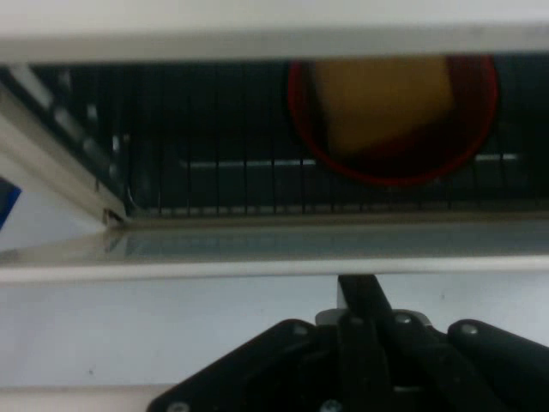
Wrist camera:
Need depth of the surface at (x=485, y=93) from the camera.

The distance between the lens and the surface at (x=485, y=93) is 37.8cm.

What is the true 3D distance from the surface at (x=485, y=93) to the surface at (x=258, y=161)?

Measured point to point, the surface at (x=485, y=93) and the surface at (x=258, y=161) are 18.8cm apart.

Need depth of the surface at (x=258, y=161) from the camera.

The surface at (x=258, y=161) appears at a camera distance of 45.4cm.

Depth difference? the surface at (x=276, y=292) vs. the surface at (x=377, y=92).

How much farther the surface at (x=276, y=292) is than the surface at (x=377, y=92) from the camera: 6.5cm.

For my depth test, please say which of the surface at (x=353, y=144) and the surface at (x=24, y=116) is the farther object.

When the surface at (x=353, y=144) and the surface at (x=24, y=116) are compared by camera distance, the farther is the surface at (x=353, y=144).

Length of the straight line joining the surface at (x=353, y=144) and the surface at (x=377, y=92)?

Taking depth into account, the surface at (x=353, y=144) and the surface at (x=377, y=92) are 4.2cm apart.

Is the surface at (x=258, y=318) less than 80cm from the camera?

Yep

